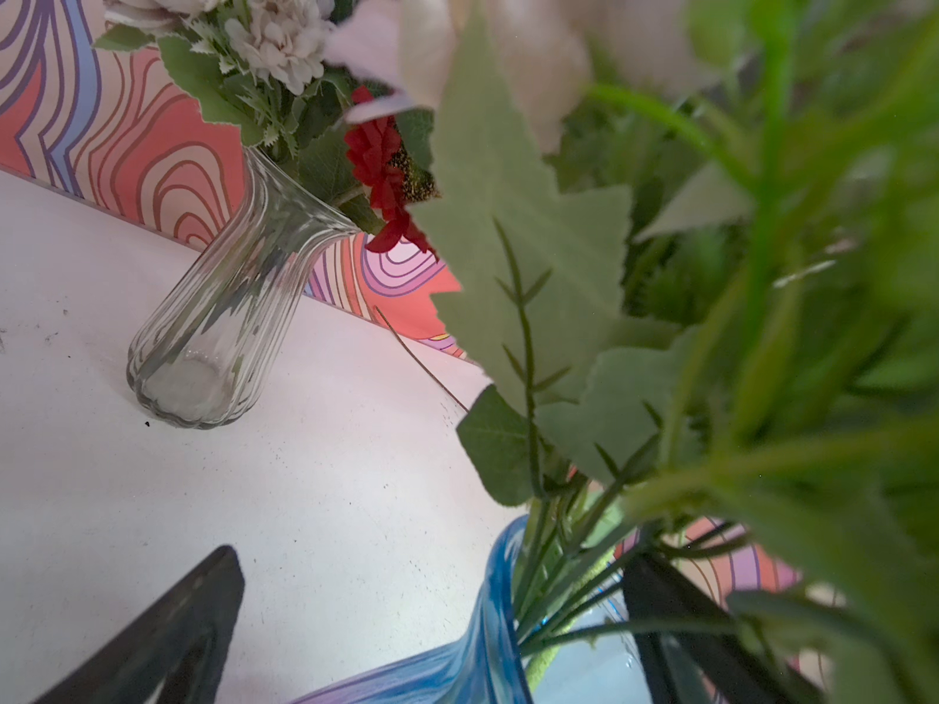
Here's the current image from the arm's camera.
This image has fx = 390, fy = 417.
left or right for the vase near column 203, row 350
For the vase near column 203, row 350, it's left.
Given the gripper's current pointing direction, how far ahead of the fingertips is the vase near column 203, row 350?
Estimated 20.1cm.
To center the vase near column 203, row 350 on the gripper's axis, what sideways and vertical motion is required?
It's 17.0cm to the left and 4.8cm down.
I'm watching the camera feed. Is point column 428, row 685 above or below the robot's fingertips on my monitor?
In the image, point column 428, row 685 is below the robot's fingertips.
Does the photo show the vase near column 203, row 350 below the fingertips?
No.
